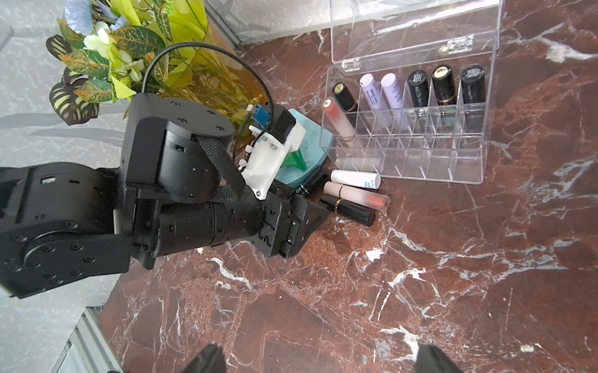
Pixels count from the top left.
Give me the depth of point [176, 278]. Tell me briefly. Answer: In this image, the depth of point [176, 278] is roughly 50.9 centimetres.
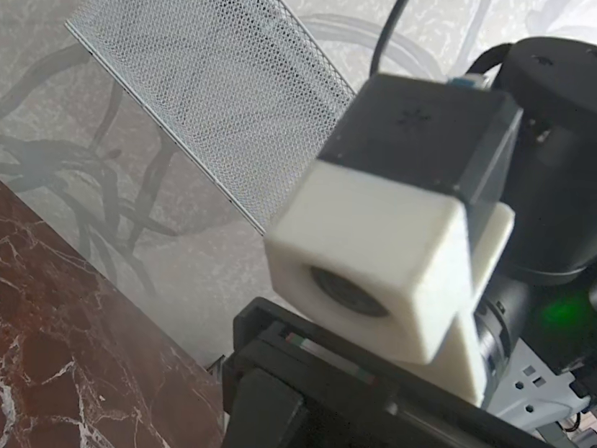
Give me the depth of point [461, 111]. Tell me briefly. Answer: In this image, the depth of point [461, 111] is roughly 10.5 centimetres.
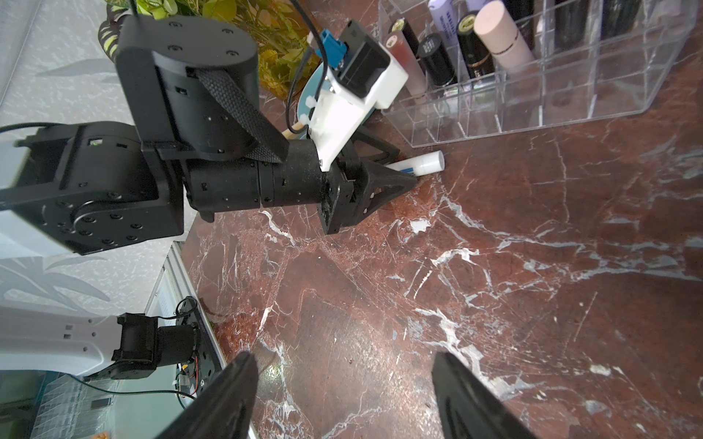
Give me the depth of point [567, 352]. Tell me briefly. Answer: In this image, the depth of point [567, 352] is roughly 17.3 centimetres.
